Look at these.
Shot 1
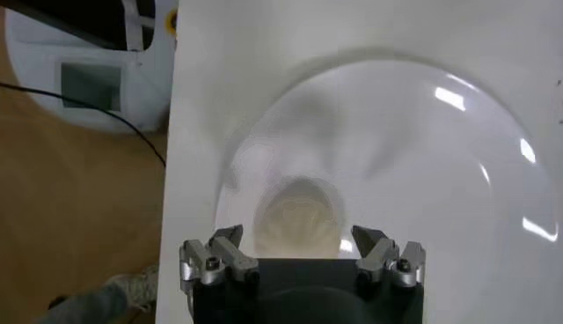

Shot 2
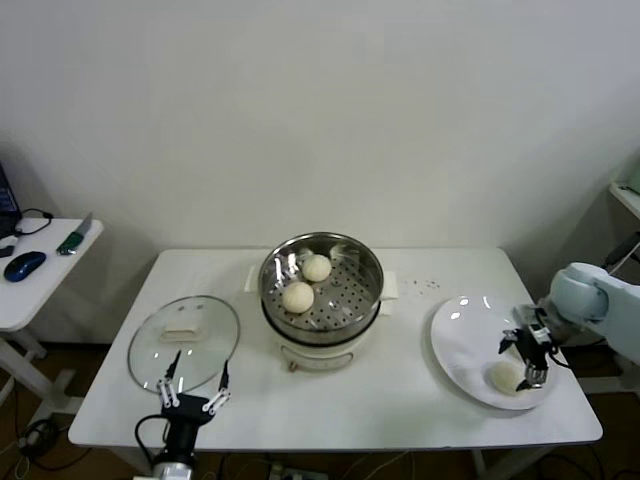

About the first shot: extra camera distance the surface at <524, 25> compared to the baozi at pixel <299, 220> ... 4 cm
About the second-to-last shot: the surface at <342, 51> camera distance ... 29 cm
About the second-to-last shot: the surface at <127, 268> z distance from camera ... 104 cm
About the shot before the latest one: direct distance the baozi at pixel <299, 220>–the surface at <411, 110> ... 15 cm
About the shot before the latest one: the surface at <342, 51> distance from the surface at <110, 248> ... 110 cm
